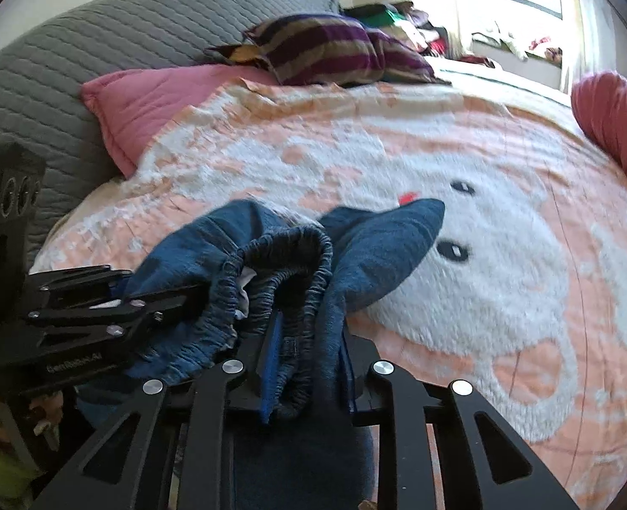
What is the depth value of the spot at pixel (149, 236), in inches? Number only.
11.0
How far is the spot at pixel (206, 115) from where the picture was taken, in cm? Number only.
44.8
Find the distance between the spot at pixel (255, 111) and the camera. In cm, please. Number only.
50.9
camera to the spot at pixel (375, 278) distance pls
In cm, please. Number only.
12.3
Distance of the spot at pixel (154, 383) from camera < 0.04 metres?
no
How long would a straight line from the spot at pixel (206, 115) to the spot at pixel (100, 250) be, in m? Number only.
0.343
